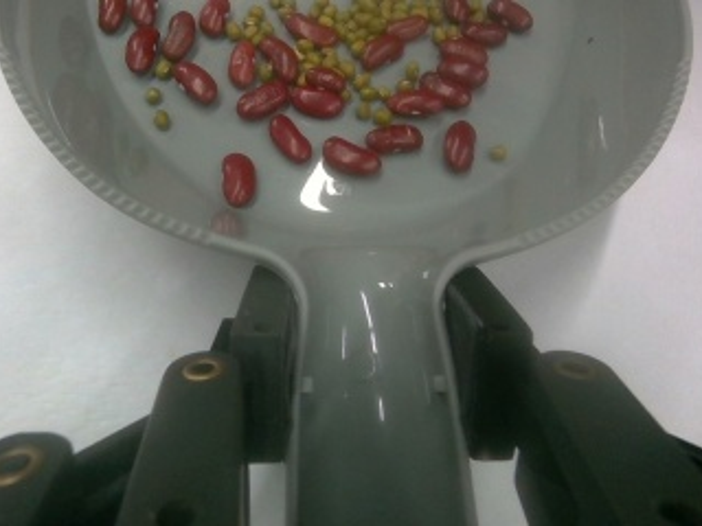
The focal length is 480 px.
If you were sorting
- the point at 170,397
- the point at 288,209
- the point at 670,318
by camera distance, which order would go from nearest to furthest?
the point at 170,397
the point at 288,209
the point at 670,318

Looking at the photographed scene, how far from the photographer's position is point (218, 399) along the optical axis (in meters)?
0.062

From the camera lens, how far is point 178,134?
126mm

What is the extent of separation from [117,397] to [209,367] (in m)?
0.062

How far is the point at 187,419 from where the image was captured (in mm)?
59

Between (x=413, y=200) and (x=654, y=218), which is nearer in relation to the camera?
(x=413, y=200)

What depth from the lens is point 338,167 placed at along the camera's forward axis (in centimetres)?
12.4

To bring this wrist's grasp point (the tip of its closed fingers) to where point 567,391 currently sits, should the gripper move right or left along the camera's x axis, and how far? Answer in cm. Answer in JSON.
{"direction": "right", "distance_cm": 2.8}

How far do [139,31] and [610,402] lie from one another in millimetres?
143

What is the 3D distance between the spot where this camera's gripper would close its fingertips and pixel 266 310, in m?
0.038

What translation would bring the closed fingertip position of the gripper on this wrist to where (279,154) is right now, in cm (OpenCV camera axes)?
(-2.1, -3.7, 1.3)

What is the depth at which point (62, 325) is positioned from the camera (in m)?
0.120

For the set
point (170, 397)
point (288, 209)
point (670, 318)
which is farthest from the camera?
point (670, 318)

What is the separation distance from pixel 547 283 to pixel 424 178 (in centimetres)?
4.8

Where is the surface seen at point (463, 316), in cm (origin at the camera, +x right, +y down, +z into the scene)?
(1.9, 0.9, 8.0)

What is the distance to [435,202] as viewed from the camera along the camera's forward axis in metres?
0.125

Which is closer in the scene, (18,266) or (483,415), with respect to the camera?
(483,415)

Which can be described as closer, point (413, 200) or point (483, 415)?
point (483, 415)

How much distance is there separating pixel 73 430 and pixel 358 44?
130 millimetres

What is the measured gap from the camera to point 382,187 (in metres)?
0.126

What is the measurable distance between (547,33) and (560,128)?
4.1 centimetres

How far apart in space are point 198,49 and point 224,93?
1.9 centimetres

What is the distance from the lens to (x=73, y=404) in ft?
0.370

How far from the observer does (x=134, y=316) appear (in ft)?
0.406

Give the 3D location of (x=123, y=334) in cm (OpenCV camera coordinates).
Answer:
(-6.0, 1.9, 12.1)

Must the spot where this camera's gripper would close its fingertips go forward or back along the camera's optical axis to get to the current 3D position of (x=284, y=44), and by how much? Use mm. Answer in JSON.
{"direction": "forward", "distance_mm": 24}

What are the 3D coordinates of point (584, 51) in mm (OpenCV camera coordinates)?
(68, -62, 144)
